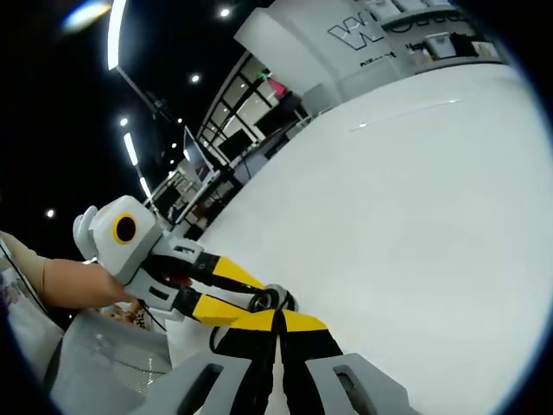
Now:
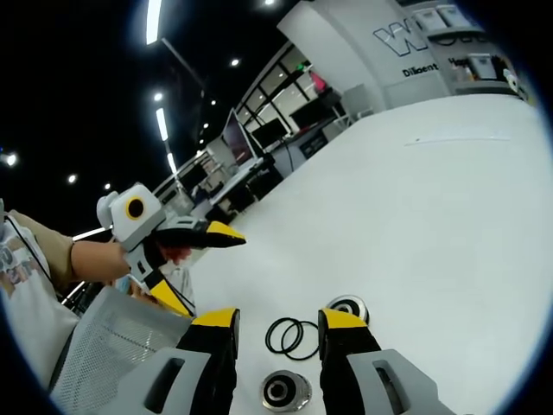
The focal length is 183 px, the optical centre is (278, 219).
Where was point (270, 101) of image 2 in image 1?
[235, 113]
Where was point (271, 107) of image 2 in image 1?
[236, 119]
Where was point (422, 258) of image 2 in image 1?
[360, 239]
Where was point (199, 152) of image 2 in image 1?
[171, 173]
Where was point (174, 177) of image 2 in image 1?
[150, 201]
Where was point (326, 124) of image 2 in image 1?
[289, 128]
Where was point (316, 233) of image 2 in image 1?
[261, 232]
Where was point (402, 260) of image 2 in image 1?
[337, 245]
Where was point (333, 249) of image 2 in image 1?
[273, 246]
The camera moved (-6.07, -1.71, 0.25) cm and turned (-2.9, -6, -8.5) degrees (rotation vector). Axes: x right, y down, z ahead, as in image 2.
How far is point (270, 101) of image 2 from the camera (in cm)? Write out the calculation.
Same point in image 1: (235, 113)
Lens distortion: too large to triangulate
Depth by eye ≈ 326.7 cm
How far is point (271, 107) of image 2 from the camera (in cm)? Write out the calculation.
Same point in image 1: (236, 119)
Lens distortion: too large to triangulate
Depth by eye ≈ 336.6 cm
